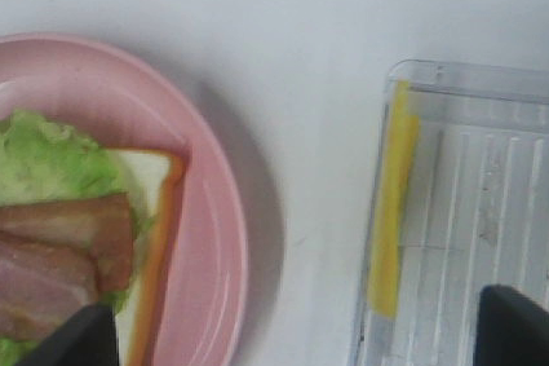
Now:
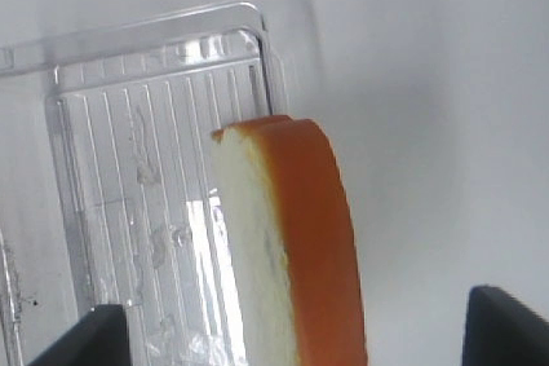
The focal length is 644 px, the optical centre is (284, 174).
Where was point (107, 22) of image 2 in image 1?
[491, 62]
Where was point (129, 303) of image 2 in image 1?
[426, 364]
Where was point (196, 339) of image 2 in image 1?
out of view
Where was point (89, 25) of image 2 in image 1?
[470, 59]
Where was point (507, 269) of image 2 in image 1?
out of view
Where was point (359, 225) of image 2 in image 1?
out of view
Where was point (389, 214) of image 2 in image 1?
out of view
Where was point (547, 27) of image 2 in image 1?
out of view
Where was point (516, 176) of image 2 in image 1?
out of view
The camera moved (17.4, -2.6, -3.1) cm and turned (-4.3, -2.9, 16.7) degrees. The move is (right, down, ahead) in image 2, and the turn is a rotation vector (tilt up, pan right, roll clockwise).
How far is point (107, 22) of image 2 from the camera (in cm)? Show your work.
Match in image 1: (491, 62)
Lens distortion: small
Without the rotation = (491, 62) rotated by (4.3, 2.9, -16.7) degrees = (482, -52)
Shift in x = 482 - 107 = 375 px
Pixels from centre = 482 - 284 = 198 px
Depth = (focal length · move right - pixels from centre · move ahead) / shift = (644 · 17.4 - 198 · (-3.1)) / 375 = (11205.6 - (-613.8)) / 375 = 11819.4 / 375 = 31.5 cm
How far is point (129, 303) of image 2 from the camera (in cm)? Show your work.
Match in image 1: (426, 364)
Lens distortion: small
Without the rotation = (426, 364) rotated by (4.3, 2.9, -16.7) degrees = (499, 262)
Shift in x = 499 - 129 = 370 px
Pixels from centre = 499 - 284 = 215 px
Depth = (focal length · move right - pixels from centre · move ahead) / shift = (644 · 17.4 - 215 · (-3.1)) / 370 = (11205.6 - (-666.5)) / 370 = 11872.1 / 370 = 32.1 cm
